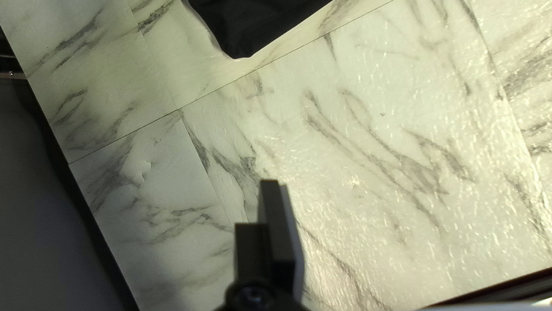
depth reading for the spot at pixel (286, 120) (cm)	55.1
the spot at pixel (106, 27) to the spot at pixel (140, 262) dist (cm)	27.3
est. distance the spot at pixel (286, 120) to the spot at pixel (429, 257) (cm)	20.8
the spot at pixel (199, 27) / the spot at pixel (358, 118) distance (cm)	19.3
